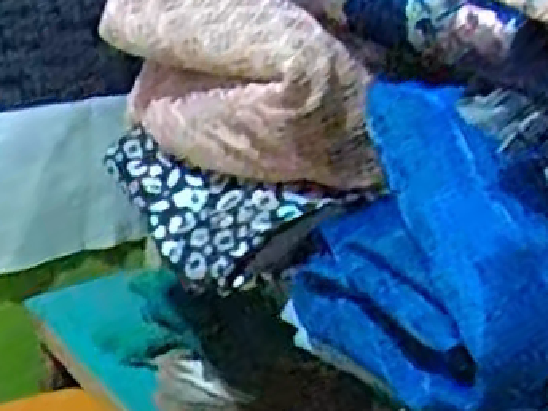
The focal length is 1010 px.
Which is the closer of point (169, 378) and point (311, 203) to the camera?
point (311, 203)

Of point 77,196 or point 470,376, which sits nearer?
point 470,376

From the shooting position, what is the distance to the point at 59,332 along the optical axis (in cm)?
123.2

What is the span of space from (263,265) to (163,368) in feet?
0.997

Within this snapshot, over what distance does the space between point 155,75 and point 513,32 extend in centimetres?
39.9

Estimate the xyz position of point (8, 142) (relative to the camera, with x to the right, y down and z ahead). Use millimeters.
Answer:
(-332, -79, 1240)

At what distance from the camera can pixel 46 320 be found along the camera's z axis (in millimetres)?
1247

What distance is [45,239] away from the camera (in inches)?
53.26

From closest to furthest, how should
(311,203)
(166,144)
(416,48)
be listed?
(416,48) → (311,203) → (166,144)

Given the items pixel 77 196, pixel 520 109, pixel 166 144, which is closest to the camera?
pixel 520 109

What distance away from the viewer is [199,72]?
37.82 inches

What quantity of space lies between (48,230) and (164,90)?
0.408m

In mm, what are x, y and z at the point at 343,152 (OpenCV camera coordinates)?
(62, -48, 925)

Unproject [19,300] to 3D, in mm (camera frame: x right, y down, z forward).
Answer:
(-354, 133, 1383)

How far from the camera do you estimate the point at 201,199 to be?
1007mm

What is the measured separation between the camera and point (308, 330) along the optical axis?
0.904 meters

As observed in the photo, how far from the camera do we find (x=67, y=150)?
130.1cm

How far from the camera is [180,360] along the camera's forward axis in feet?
3.904

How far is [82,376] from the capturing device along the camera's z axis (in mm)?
1223

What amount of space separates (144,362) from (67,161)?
29.2cm

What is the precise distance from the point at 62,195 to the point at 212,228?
419 millimetres

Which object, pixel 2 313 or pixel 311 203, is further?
pixel 2 313

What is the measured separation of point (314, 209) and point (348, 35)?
0.532 feet
